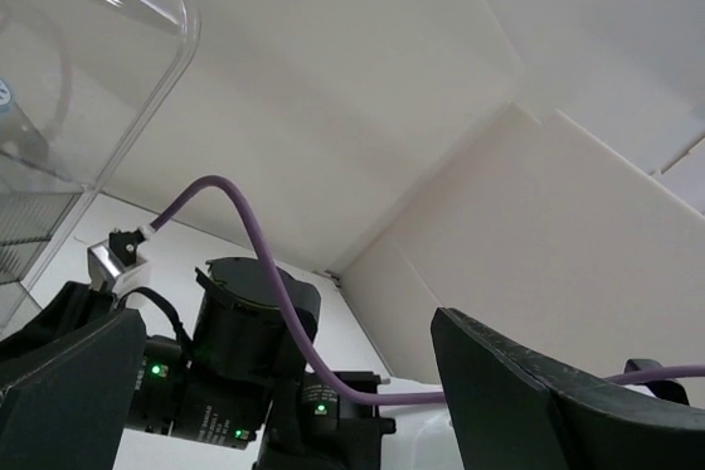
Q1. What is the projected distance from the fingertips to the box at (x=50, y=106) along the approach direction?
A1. 31.0 cm

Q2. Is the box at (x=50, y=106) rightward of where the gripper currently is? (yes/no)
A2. No

